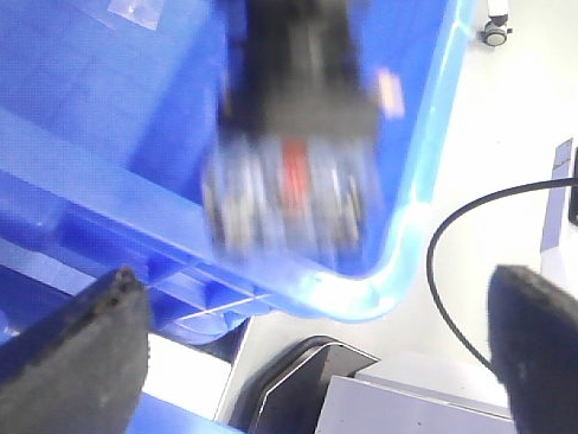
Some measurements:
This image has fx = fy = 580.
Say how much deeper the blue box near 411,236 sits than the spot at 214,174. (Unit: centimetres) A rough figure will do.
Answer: 8 cm.
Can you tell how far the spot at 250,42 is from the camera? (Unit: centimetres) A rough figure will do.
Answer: 12 cm.
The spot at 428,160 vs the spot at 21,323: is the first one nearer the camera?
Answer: Yes.
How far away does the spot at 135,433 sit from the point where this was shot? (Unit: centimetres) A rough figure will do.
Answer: 15 cm.
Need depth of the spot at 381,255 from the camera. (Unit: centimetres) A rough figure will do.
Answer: 20 cm.
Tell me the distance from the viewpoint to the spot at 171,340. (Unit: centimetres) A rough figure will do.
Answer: 29 cm.
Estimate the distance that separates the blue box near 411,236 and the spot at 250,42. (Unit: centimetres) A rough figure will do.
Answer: 11 cm.
